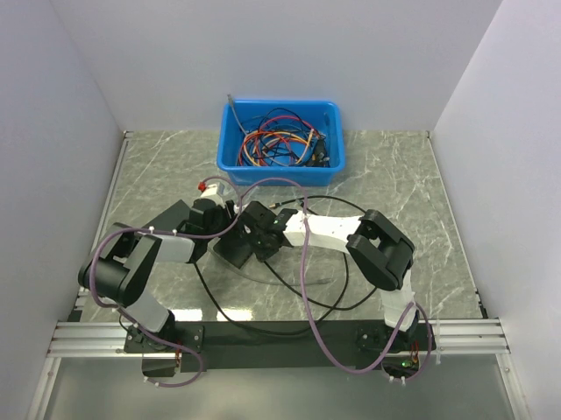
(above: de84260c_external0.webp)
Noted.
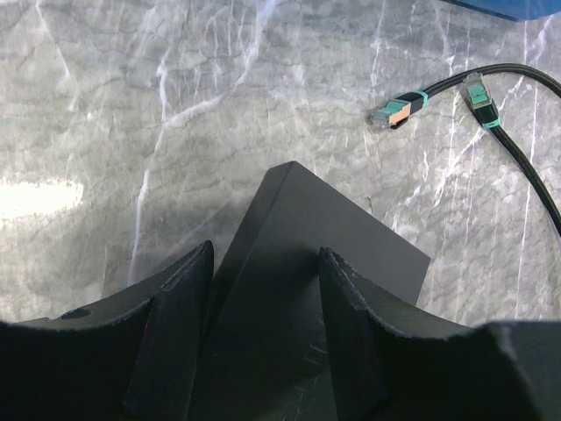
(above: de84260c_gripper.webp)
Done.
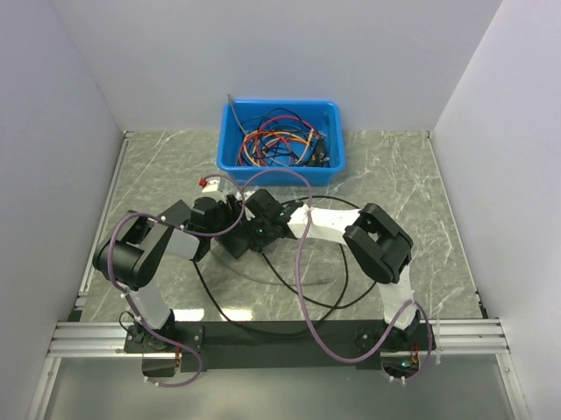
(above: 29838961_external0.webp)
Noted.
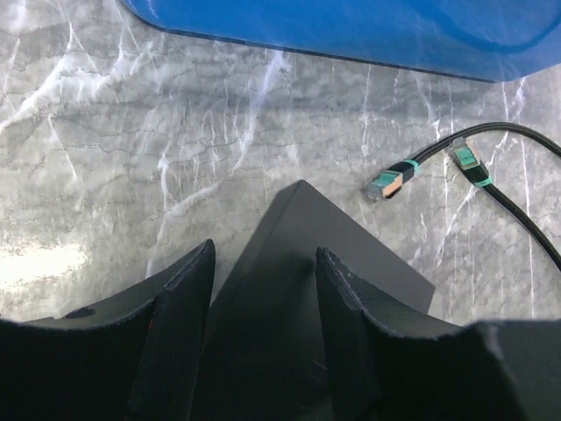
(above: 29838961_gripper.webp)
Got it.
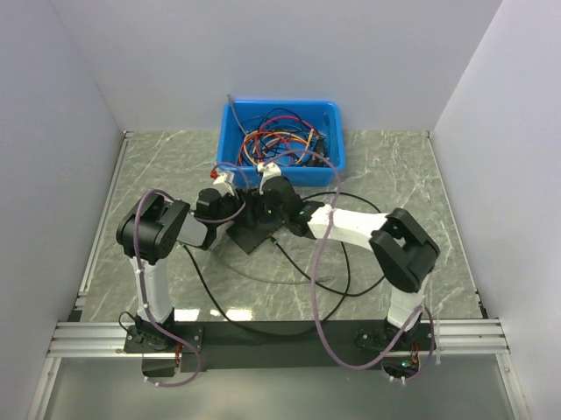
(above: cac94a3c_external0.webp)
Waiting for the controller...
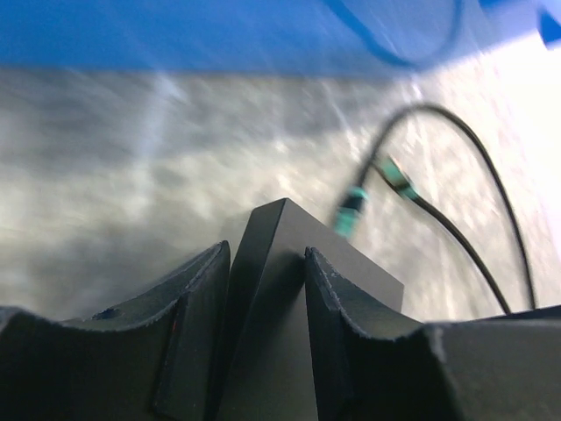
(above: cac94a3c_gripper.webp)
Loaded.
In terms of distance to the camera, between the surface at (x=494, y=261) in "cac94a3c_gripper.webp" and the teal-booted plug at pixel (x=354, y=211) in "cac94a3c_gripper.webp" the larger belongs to the surface at (x=494, y=261) in "cac94a3c_gripper.webp".
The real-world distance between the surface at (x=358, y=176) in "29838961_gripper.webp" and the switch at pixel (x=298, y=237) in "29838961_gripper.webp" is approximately 7.9 centimetres.
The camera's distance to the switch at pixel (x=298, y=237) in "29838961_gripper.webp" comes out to 15.2 centimetres.
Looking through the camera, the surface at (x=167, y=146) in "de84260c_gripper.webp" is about 14.8 centimetres away.
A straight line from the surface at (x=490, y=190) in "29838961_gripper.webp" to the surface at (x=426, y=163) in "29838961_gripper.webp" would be 6.7 centimetres long.
